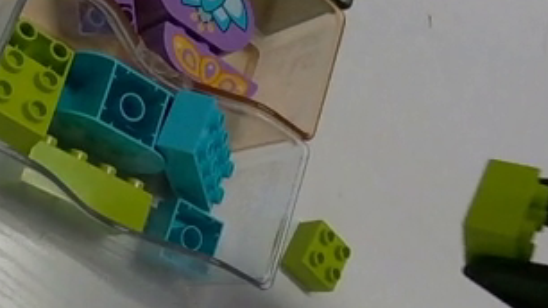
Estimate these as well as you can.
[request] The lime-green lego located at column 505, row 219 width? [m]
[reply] ~0.028 metres
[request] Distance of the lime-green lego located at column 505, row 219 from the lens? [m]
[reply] ~0.257 metres
